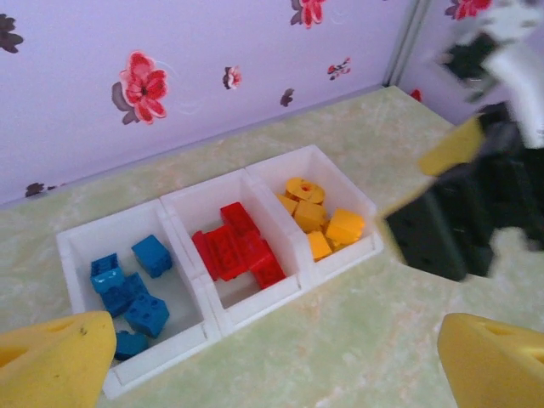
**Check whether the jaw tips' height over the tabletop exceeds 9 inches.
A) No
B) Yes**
B

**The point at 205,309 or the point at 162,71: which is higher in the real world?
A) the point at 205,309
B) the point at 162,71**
B

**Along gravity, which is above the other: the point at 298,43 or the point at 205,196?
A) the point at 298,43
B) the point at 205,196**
A

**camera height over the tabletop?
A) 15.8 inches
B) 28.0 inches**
A

